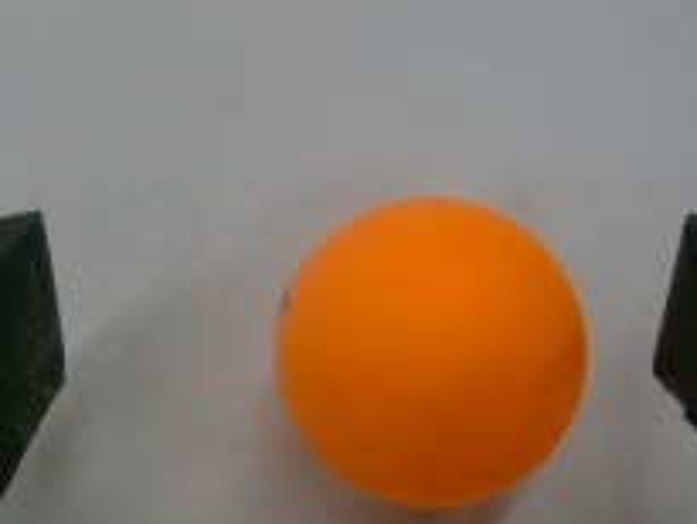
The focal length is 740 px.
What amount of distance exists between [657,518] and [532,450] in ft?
0.135

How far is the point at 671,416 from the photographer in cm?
12.0

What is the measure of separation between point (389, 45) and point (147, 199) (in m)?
0.054

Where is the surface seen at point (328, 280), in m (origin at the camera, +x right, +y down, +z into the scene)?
(-0.002, 0.002, 0.086)

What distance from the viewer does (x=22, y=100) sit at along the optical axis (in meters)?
0.127

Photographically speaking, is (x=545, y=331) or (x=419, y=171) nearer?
(x=545, y=331)

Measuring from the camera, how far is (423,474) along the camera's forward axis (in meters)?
0.083

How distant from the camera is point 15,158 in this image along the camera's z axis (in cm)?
12.2

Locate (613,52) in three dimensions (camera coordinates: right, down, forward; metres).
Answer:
(0.051, -0.040, 0.149)

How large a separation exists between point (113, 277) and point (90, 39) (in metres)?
0.047

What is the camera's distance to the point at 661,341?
0.100 m

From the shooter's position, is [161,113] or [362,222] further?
[161,113]

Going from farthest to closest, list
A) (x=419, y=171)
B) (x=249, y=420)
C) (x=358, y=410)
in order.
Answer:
(x=419, y=171) > (x=249, y=420) > (x=358, y=410)

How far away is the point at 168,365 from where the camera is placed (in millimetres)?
111

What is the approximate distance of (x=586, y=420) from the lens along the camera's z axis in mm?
117

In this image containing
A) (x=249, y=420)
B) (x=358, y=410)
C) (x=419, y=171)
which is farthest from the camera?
(x=419, y=171)

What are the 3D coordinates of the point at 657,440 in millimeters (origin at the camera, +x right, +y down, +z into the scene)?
(49, 29, 118)

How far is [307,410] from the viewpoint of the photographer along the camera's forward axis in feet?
0.280

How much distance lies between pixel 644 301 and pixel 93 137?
0.321 feet

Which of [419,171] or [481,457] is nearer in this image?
[481,457]

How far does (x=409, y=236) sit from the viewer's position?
8.5cm

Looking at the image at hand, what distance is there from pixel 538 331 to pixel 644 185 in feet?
0.217

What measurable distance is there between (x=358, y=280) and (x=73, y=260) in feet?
0.184
